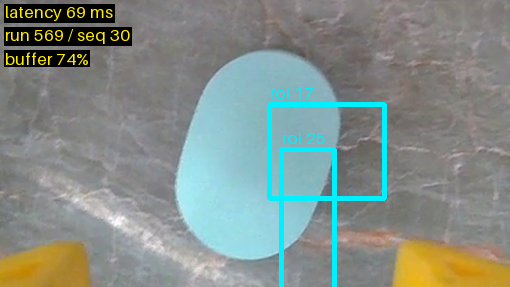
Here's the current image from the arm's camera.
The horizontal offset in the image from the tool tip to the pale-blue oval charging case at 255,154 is 0.4 centimeters to the right.
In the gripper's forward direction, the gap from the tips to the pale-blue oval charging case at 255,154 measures 5.5 centimeters.
